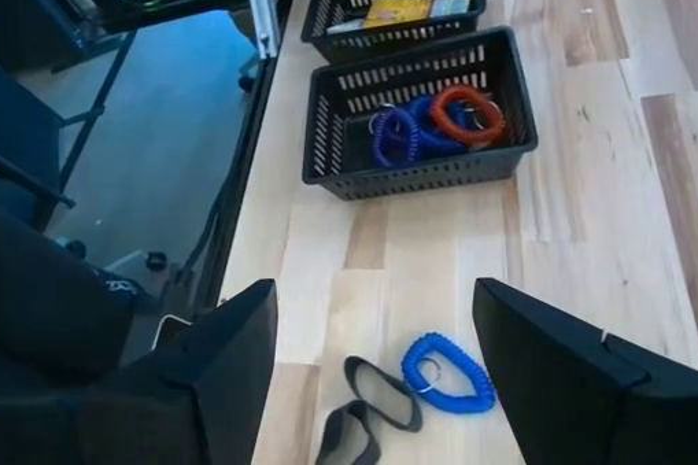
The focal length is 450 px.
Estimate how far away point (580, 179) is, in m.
0.308
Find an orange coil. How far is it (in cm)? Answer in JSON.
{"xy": [487, 135], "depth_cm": 33.1}
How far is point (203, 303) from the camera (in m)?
0.354
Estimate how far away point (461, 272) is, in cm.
30.4
